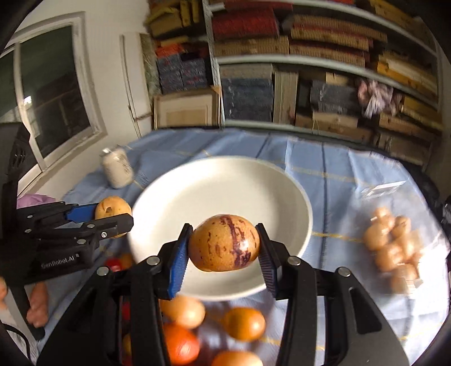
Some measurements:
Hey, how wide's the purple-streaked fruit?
That'd be about 43 mm.
